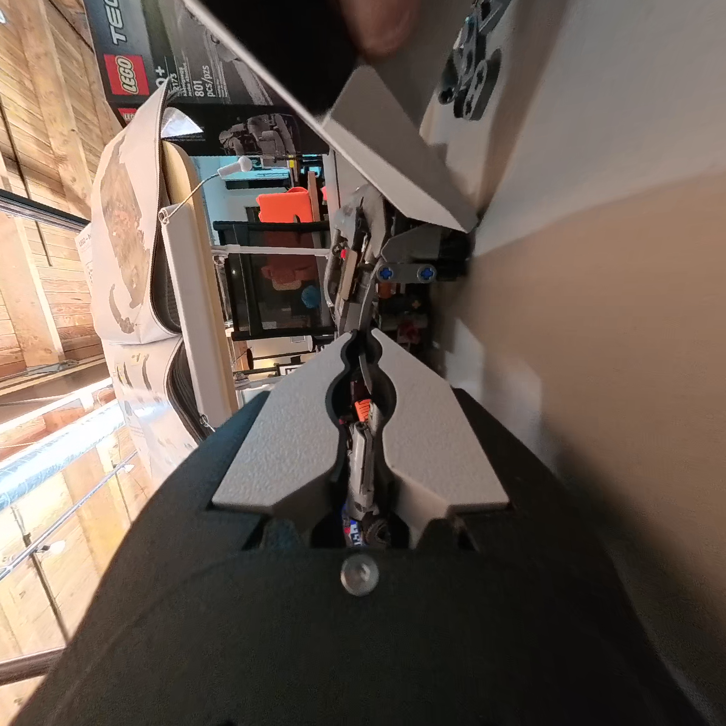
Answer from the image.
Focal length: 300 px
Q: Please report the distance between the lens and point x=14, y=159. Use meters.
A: 3.040 m
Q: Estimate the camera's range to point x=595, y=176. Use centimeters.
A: 6.6 cm
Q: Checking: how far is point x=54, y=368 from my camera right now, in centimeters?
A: 286.7 cm
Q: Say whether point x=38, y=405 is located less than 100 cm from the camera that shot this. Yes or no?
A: no
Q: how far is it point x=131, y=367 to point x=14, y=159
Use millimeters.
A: 4649 mm
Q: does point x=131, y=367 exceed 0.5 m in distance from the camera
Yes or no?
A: no
